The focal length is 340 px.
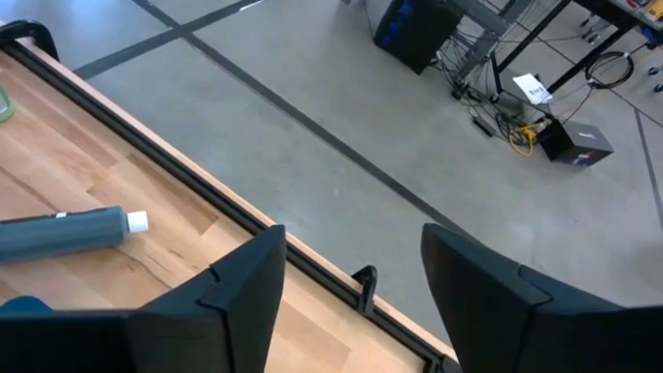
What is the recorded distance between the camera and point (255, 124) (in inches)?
71.16

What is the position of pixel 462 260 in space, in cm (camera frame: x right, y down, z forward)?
(3.3, 1.9, 8.3)

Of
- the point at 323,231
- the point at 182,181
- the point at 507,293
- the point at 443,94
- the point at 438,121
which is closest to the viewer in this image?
the point at 507,293

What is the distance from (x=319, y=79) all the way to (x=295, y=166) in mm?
767

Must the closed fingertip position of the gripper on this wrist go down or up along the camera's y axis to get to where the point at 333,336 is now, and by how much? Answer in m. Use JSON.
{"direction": "down", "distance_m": 0.207}

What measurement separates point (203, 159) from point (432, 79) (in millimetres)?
1982

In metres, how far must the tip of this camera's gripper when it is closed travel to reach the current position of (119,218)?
0.427

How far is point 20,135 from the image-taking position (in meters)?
0.482

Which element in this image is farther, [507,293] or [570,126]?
[570,126]

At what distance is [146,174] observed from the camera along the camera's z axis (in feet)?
1.706

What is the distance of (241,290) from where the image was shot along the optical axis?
65 millimetres

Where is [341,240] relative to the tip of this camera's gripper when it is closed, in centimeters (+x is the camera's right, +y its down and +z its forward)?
(4.3, 25.8, 150.4)

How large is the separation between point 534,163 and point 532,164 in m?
0.025

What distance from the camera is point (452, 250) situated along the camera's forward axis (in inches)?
3.43

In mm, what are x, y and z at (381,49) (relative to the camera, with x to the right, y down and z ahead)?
(416, -1076, 2710)

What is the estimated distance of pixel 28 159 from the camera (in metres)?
0.468

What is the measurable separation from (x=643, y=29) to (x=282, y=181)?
8.669 feet

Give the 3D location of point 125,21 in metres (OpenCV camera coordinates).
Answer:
(-1.148, -0.908, 1.876)

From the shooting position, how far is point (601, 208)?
265.0 centimetres

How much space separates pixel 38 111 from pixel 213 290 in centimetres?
63.0

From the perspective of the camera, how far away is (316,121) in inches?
78.42

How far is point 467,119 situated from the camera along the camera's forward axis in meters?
2.612

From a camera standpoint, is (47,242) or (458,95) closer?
(47,242)

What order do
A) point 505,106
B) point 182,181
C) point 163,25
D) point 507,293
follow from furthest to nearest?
1. point 505,106
2. point 163,25
3. point 182,181
4. point 507,293

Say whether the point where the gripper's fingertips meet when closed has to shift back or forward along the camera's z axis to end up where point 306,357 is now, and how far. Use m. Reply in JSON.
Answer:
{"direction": "forward", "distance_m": 0.355}

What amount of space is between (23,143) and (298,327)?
0.475m

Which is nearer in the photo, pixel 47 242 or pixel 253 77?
pixel 47 242
